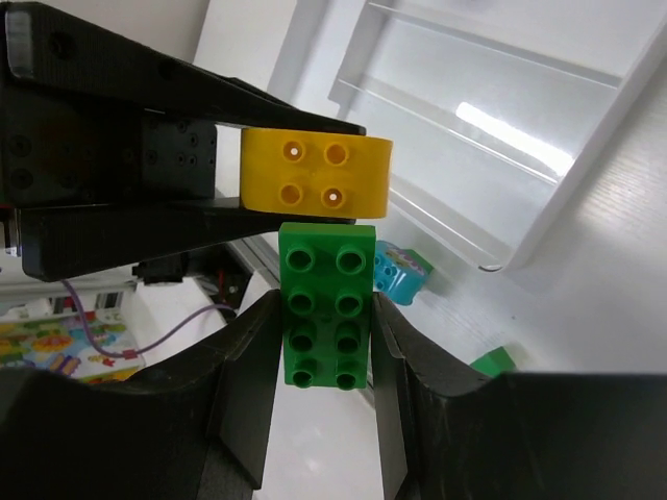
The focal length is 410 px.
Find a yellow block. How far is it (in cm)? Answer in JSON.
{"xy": [297, 172], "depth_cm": 15.6}
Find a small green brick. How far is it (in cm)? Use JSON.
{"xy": [496, 361], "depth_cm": 34.0}
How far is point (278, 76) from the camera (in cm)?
52.3
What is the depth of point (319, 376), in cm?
15.0
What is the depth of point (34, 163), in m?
0.131
